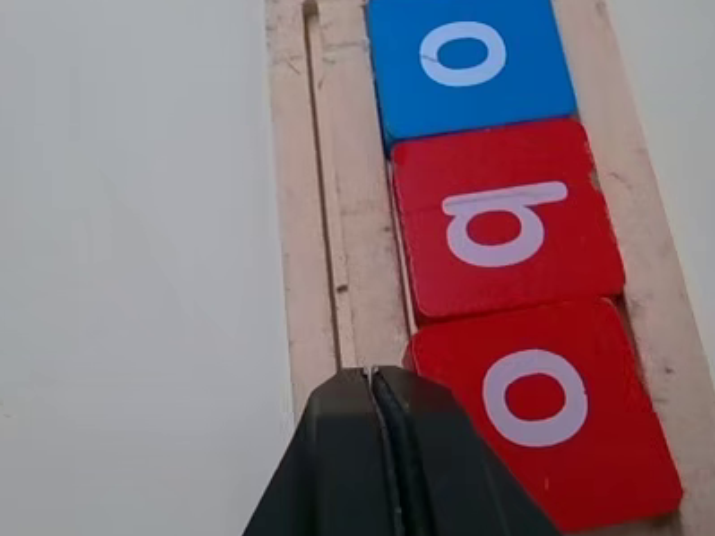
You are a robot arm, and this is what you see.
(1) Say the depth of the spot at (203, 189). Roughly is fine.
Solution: About 138 millimeters from the camera.
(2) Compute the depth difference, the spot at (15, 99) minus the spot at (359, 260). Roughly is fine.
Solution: 36 millimeters farther.
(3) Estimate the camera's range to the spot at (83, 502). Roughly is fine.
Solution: Maybe 116 millimeters.
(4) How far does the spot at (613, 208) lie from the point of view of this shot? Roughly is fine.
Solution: Approximately 118 millimeters.
